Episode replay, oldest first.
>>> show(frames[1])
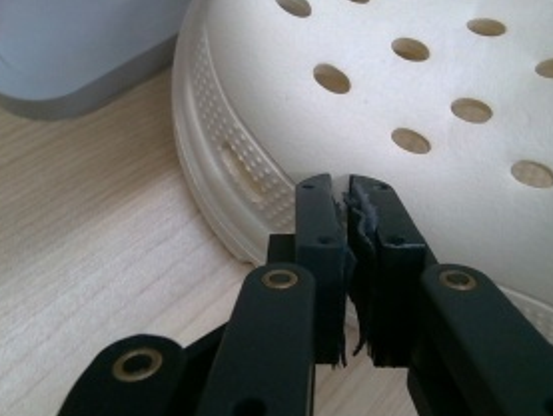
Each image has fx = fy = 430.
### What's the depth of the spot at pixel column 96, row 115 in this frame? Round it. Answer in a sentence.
The spot at pixel column 96, row 115 sits 16 centimeters from the camera.

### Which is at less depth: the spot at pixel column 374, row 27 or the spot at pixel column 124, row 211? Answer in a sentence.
Looking at the spot at pixel column 374, row 27 and the spot at pixel column 124, row 211, what sits nearer the lens is the spot at pixel column 374, row 27.

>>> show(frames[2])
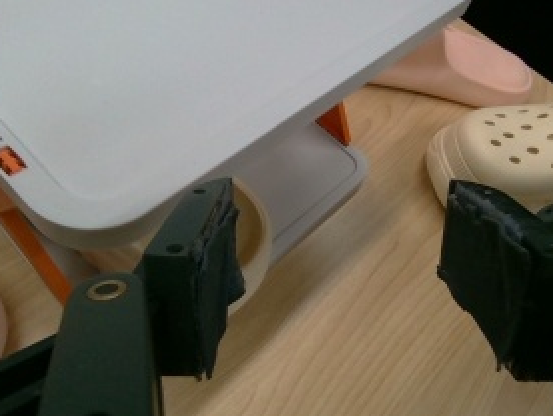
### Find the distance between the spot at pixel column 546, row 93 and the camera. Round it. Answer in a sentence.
The spot at pixel column 546, row 93 is at a depth of 48 centimeters.

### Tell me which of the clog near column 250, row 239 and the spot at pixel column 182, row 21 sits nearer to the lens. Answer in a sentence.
Out of the clog near column 250, row 239 and the spot at pixel column 182, row 21, closest to the camera is the spot at pixel column 182, row 21.

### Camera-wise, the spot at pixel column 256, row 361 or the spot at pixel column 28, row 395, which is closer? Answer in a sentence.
Of the spot at pixel column 256, row 361 and the spot at pixel column 28, row 395, the lower depth value goes to the spot at pixel column 28, row 395.

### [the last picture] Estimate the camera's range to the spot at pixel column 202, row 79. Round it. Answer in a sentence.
The photo places the spot at pixel column 202, row 79 at a depth of 15 centimeters.

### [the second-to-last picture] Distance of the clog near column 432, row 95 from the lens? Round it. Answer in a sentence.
The clog near column 432, row 95 has a depth from the camera of 10 centimeters.

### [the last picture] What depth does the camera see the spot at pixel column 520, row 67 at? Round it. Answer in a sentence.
From where the picture was taken, the spot at pixel column 520, row 67 is about 45 centimeters away.

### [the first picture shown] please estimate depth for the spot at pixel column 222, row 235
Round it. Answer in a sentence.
Judging by eye, the spot at pixel column 222, row 235 is 14 centimeters from the camera.

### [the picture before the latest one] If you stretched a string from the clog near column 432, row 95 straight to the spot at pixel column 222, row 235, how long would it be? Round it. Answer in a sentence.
Between the clog near column 432, row 95 and the spot at pixel column 222, row 235, the distance is 8 centimeters.

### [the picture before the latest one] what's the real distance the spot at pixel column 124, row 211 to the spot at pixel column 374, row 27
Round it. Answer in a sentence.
From the spot at pixel column 124, row 211 to the spot at pixel column 374, row 27 it is 10 centimeters.

